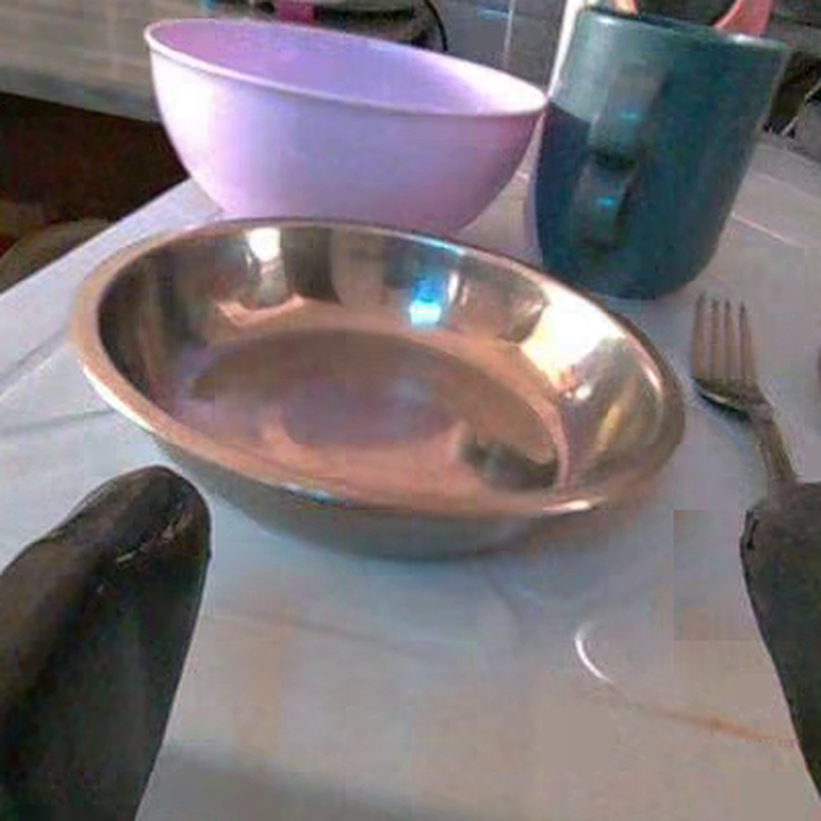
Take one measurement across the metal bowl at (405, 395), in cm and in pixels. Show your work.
Real size ≈ 12.5 cm
Edges: (72, 335), (676, 445)
Apparent size = √((676 − 72)² + (445 − 335)²) = 614 px
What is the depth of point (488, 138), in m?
0.26
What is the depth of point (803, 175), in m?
0.57
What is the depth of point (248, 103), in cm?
23.8
